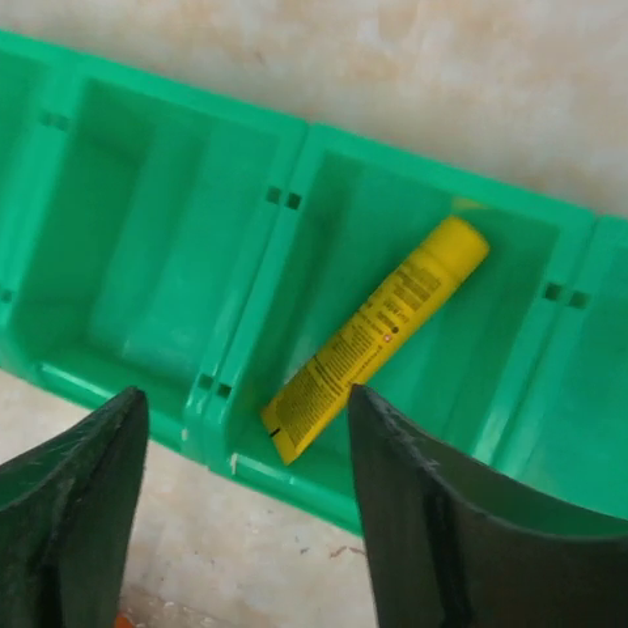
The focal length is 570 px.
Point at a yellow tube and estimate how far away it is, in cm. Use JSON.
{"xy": [423, 281], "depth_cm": 27.6}
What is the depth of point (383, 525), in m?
0.112
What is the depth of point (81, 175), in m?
0.289
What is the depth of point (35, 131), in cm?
27.2
